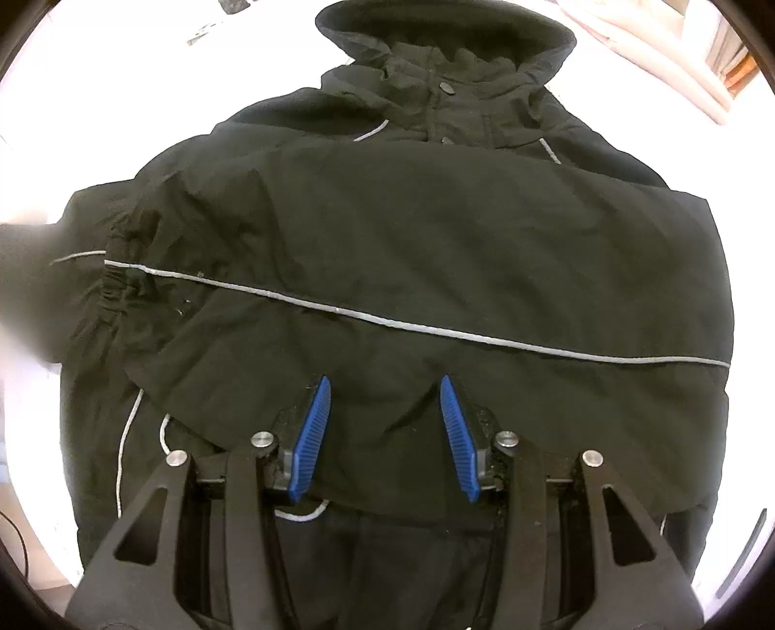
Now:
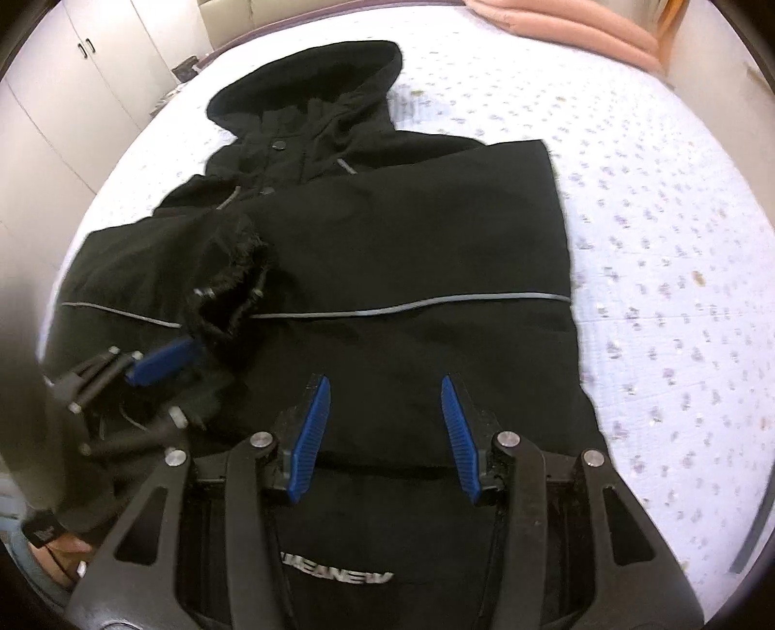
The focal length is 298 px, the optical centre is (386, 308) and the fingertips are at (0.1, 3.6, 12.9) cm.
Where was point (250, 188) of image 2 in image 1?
[408, 128]
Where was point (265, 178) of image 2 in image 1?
[441, 123]
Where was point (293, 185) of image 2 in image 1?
[483, 148]
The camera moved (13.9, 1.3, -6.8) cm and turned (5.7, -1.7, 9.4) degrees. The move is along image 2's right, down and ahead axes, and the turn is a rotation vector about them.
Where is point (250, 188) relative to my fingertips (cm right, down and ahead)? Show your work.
In image 1: (408, 128)
Lens distortion: too large to triangulate
Depth: about 25.8 cm
Right of the camera: about -13.6 cm
Down from the camera: about -12.0 cm
Offset = (right, down, depth) - fingertips = (-13.6, -12.0, 25.8) - (0.1, 3.6, 12.9) = (-13.7, -15.6, 12.9) cm
Would closing now pinch that exact spot? no
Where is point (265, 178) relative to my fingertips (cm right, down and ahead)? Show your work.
In image 1: (441, 123)
Lens distortion: too large to triangulate
Depth: about 25.6 cm
Right of the camera: about -11.9 cm
Down from the camera: about -12.9 cm
Offset = (right, down, depth) - fingertips = (-11.9, -12.9, 25.6) - (0.1, 3.6, 12.9) = (-12.0, -16.5, 12.7) cm
Would closing now pinch that exact spot? no
